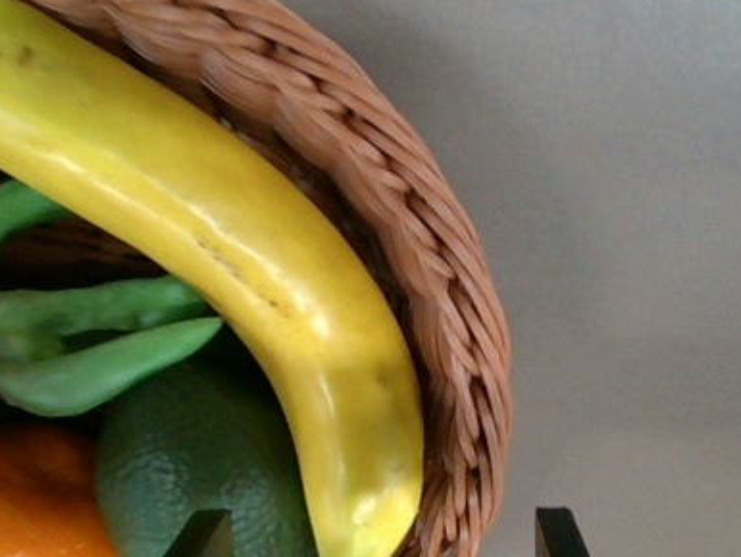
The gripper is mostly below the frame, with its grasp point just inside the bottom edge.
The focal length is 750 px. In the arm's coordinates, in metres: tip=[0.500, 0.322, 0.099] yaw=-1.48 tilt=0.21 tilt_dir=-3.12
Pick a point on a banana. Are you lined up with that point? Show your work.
Banana: at (197, 238)
Spot straight below the gripper: (391, 453)
Error right in the picture ≈ -0.046 m
Error up in the picture ≈ 0.058 m
Picture right, in the arm's axes = (cos(yaw), sin(yaw)) = (cos(-1.48), sin(-1.48)) = (0.091, -0.996)
Picture up, in the arm's axes = (-sin(yaw), cos(yaw)) = (0.996, 0.091)
Move = error right × picture right + error up × picture up = -0.046 × (0.091, -0.996) + 0.058 × (0.996, 0.091) = (0.054, 0.051) m
New position = tip + move = (0.500, 0.322) + (0.054, 0.051) = (0.554, 0.373) m
Distance to move = √(0.054² + 0.051²) = 0.074 m
Lined up (within 0.02 m)? 0.074 ≥ 0.02, so no
